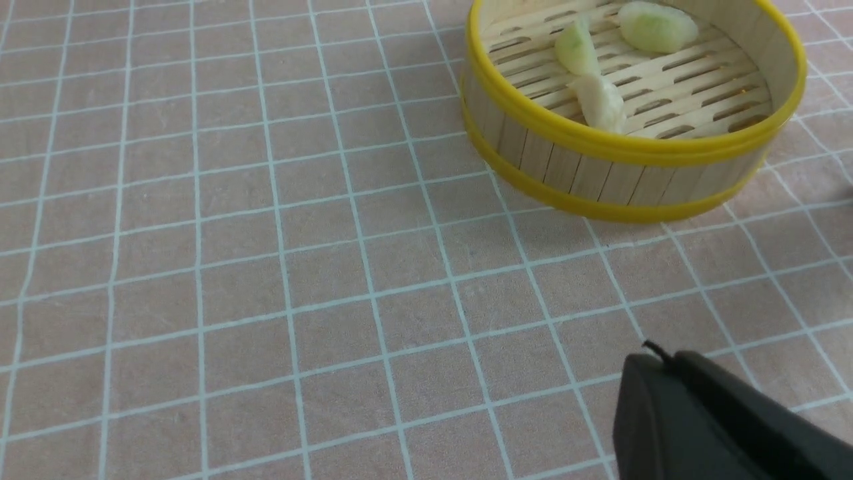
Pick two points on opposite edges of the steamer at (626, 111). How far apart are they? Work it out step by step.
Physical size ~ 20.4 cm
Endpoints: (462, 111), (795, 111)
Size in pixels = 795 - 462 = 333 px
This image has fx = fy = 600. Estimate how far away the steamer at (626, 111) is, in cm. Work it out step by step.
Distance from the camera = focal length * physical size / size in pixels = 600 * 20.4 / 333 = 36.8 cm
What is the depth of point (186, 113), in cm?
43.3
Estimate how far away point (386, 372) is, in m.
0.33
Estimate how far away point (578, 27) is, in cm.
42.4
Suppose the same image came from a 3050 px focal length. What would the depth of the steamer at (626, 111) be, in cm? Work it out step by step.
Distance from the camera = focal length * physical size / size in pixels = 3050 * 20.4 / 333 = 186.8 cm
